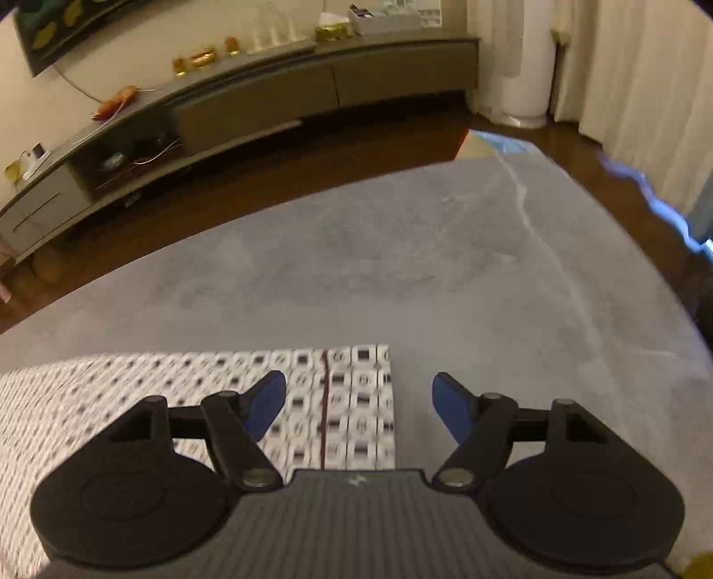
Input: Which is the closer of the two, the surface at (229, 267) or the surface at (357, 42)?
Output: the surface at (229, 267)
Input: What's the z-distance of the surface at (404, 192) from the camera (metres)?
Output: approx. 0.285 meters
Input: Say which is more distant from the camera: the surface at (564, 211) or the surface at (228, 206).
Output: the surface at (228, 206)
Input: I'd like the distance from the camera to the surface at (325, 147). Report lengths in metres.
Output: approx. 1.247 meters
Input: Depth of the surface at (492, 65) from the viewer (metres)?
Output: approx. 1.045 meters
